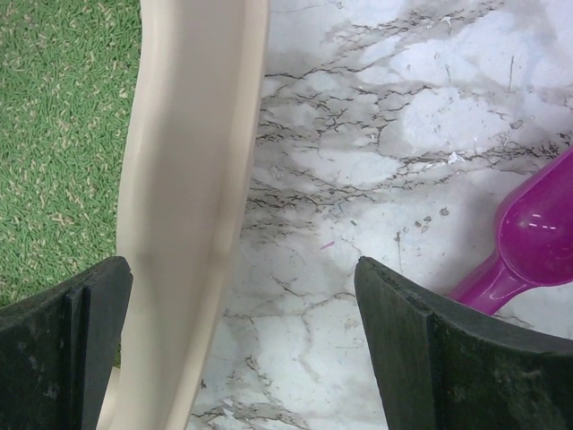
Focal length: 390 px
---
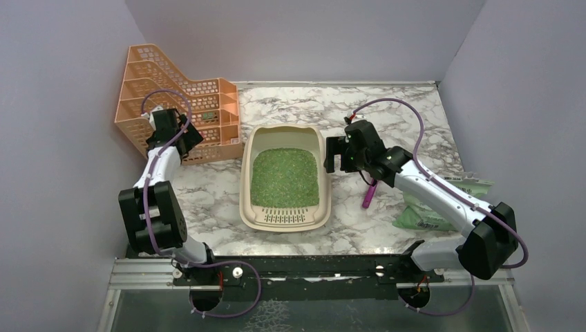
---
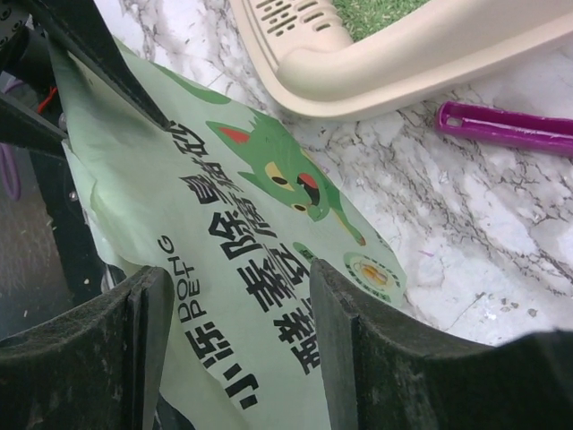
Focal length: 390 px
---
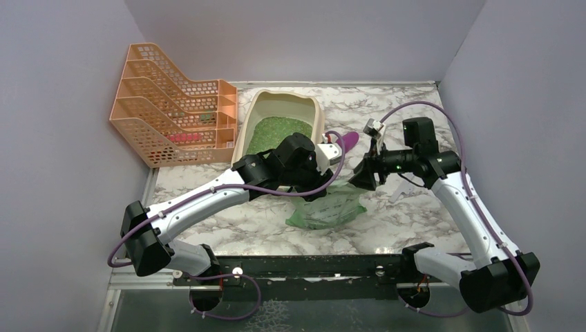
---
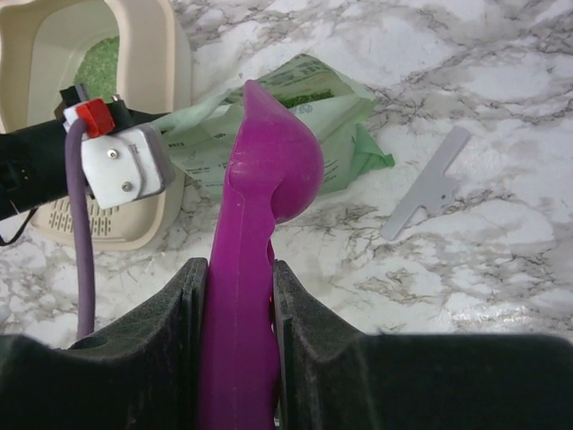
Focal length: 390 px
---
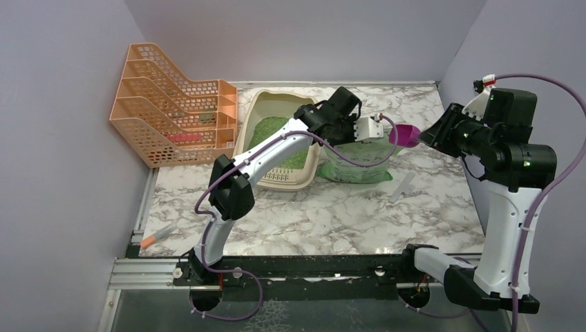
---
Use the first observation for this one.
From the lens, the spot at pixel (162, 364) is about 20 centimetres away.
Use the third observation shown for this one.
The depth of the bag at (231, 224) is 18 centimetres.
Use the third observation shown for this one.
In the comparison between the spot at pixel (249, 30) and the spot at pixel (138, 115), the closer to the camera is the spot at pixel (138, 115).
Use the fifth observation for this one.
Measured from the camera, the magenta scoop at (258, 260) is 13 centimetres away.
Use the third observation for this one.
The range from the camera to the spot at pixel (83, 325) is 8 centimetres.
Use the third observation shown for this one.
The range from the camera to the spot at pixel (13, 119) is 13 centimetres.
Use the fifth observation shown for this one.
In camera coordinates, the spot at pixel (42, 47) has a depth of 58 centimetres.
